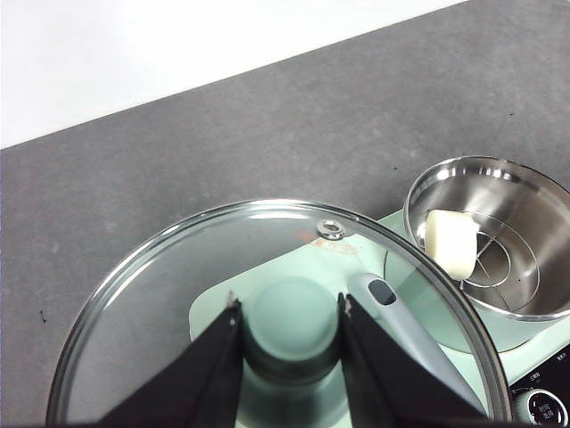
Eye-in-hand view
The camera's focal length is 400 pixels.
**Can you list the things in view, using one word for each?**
Lid, knob, gripper, board, knife, pot, block, dial

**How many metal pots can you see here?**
Just one

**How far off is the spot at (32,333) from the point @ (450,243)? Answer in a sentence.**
Between the point @ (450,243) and the spot at (32,333), the distance is 41.4 centimetres.

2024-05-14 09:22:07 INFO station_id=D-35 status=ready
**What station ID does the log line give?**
The station ID in the log line is D-35.

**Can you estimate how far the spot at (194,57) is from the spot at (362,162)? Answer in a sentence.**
The distance of the spot at (362,162) from the spot at (194,57) is about 29.3 centimetres.

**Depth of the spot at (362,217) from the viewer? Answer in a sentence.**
The spot at (362,217) has a depth from the camera of 18.9 centimetres.

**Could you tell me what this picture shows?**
A dark gripper holds a clear glass lid by its green knob above a grey surface, with a pale green board, a knife and a metal pot nearby.

